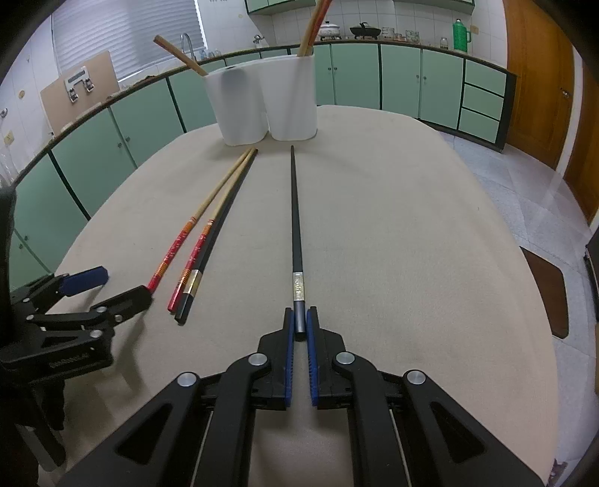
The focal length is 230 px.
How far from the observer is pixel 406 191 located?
0.19 m

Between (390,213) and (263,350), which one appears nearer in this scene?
(263,350)

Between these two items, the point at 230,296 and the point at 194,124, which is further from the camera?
the point at 194,124

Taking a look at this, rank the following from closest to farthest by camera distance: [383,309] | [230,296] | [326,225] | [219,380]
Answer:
[219,380] < [383,309] < [230,296] < [326,225]

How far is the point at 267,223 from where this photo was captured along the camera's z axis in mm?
184

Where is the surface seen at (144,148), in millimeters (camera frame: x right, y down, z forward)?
(-990, -683, 1107)

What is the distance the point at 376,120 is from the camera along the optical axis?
32.3 cm

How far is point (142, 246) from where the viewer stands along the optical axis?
192 mm

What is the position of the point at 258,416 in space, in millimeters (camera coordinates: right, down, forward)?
(-21, 80, 93)

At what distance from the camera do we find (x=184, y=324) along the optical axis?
0.13 metres

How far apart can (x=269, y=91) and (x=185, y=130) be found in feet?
4.81

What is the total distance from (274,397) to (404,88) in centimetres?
222.6

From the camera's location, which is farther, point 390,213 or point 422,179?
point 422,179

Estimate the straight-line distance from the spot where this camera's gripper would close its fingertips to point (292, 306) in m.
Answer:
0.009

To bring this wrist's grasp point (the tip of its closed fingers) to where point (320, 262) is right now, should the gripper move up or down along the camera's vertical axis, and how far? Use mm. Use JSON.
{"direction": "up", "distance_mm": 32}

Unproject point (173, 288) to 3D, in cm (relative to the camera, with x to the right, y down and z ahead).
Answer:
(-9.5, 2.5, 15.3)

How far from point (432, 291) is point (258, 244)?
4.95 inches

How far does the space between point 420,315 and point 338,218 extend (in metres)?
0.10

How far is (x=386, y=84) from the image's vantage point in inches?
59.28

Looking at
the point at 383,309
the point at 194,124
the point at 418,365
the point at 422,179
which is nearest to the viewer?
the point at 418,365

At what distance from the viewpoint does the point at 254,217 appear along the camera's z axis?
19.2cm

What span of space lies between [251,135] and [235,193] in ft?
0.45

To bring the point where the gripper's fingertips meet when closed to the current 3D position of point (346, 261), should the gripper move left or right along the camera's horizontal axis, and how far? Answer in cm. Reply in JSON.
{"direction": "right", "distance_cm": 3.0}

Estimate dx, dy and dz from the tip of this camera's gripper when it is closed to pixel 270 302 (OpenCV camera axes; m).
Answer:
(-0.018, -0.008, 0.008)

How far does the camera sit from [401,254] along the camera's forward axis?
14.6cm

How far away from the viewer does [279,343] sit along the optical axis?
91mm

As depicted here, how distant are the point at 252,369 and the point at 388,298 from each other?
89 millimetres
